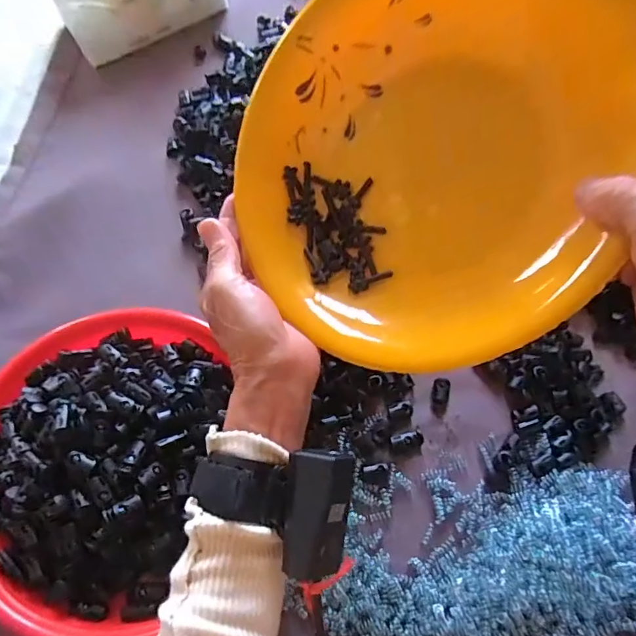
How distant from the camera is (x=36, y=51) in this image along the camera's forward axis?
595 mm

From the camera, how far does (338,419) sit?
1.273 ft

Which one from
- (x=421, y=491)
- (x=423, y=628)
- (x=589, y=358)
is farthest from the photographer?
(x=589, y=358)

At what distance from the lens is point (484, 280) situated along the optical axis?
0.299 metres

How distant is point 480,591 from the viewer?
0.327m

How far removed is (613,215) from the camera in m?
0.245

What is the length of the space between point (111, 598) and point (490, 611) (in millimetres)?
278

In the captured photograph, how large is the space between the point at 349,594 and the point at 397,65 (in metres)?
0.362

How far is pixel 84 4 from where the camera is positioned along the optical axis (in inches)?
21.35

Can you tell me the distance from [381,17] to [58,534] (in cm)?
41.3

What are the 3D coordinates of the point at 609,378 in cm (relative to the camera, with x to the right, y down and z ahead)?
(24.8, 5.7, 41.2)

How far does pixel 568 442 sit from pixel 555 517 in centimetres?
6.2

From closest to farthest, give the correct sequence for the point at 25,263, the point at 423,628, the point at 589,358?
the point at 423,628, the point at 589,358, the point at 25,263

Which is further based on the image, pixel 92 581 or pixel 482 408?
pixel 482 408

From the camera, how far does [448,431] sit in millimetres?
395

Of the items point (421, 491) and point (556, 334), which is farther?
point (556, 334)

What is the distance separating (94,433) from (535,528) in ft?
1.102

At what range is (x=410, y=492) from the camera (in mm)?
372

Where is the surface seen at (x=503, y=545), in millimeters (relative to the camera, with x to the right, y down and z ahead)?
(141, 174, 345)

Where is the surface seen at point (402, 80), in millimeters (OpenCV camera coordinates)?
(55, -145, 342)

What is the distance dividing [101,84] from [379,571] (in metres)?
0.562

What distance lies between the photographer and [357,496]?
36.8 centimetres

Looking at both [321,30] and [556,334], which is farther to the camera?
[556,334]
